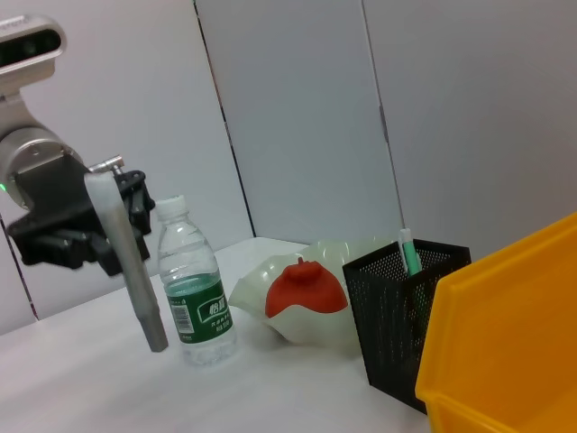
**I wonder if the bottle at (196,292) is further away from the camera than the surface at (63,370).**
no

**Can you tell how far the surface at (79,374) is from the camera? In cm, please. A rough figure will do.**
63 cm

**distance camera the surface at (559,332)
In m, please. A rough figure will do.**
0.40 m

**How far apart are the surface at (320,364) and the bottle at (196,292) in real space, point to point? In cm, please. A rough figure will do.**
14 cm

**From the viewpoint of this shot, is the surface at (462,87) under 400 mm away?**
no

